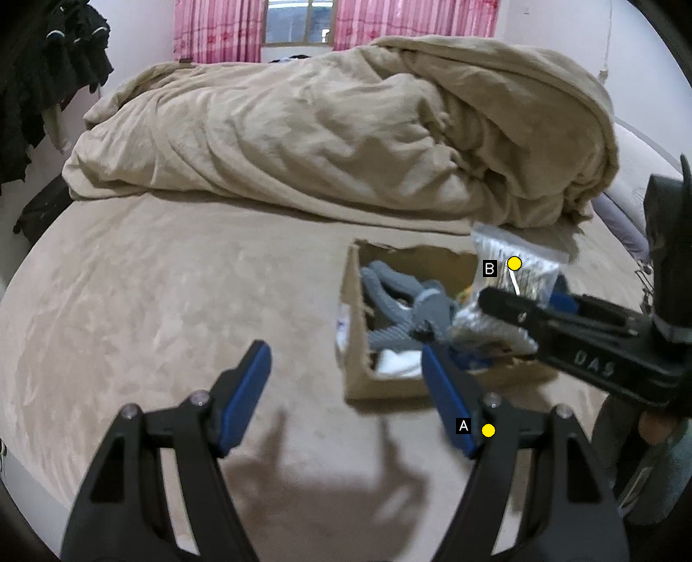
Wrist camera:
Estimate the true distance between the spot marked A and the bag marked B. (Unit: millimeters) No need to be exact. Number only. 134
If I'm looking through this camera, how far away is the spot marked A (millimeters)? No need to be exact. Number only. 65
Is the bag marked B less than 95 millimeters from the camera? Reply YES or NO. NO
